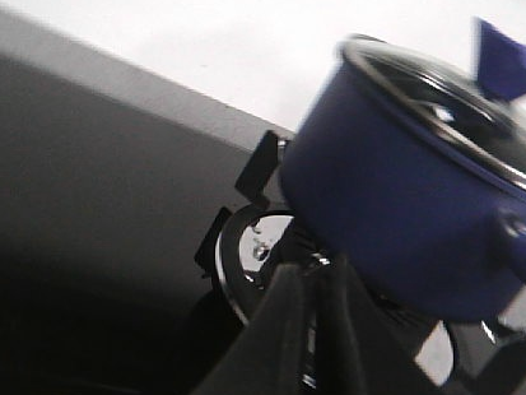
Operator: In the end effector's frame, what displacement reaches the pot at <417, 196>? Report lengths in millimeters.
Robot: right by 49 mm, down by 59 mm, forward by 165 mm
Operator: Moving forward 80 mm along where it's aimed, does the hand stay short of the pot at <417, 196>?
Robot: yes
